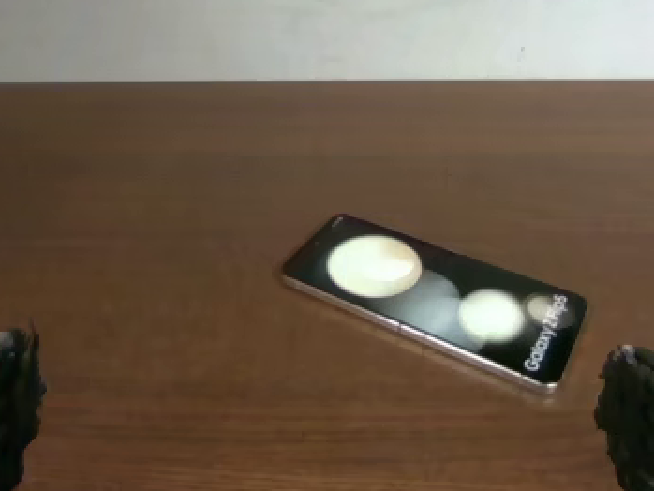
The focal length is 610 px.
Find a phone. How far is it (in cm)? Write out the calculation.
Location: (488, 315)
Edge pixels: (301, 246), (571, 347)
Apparent size = √((571 - 301)² + (347 - 246)²) = 288 px
Actual size ≈ 17.1 cm
Distance = focal length × actual size / apparent size = 610 × 17.1 / 288 = 36.2 cm
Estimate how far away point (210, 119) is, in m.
0.567
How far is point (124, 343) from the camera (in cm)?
33.3
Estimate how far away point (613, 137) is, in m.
0.506
